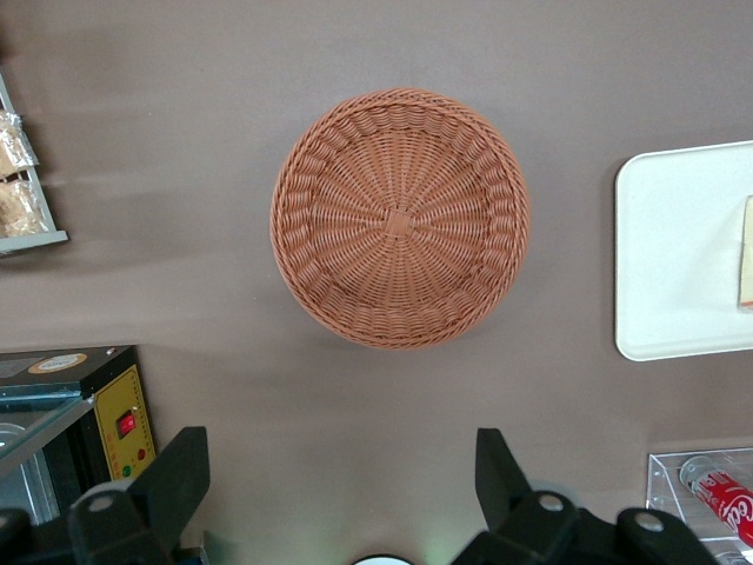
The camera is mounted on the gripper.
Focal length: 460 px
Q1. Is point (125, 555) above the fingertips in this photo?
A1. No.

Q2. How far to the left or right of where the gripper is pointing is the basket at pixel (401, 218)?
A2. 1.6 in to the right.

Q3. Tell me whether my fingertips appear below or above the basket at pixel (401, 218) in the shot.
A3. Below.

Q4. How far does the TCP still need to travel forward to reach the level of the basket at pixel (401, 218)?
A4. 16.0 in.

